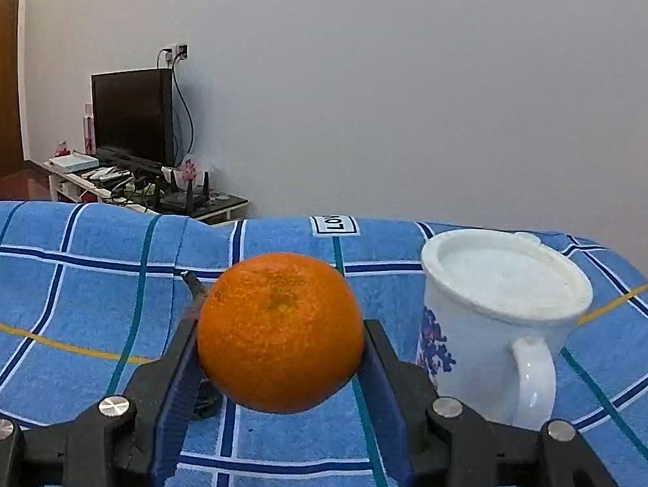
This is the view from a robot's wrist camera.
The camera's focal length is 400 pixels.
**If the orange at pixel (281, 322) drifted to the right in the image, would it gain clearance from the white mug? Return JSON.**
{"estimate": "no"}

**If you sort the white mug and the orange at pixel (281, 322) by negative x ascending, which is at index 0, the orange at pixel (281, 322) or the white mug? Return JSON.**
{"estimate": "the white mug"}

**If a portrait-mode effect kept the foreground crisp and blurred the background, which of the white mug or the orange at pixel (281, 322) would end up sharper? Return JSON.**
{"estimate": "the orange"}

